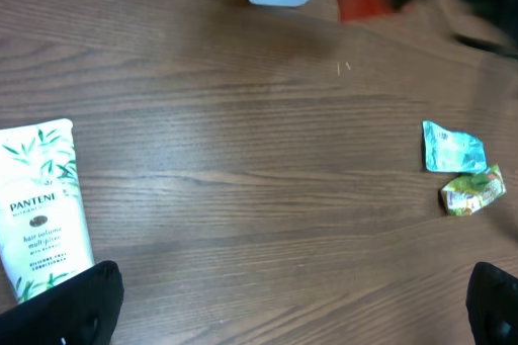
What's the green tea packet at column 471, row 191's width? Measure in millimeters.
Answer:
56
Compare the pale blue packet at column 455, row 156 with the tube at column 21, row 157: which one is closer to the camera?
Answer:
tube
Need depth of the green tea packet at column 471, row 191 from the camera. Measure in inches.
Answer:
21.0
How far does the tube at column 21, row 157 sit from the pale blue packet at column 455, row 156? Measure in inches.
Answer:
22.4
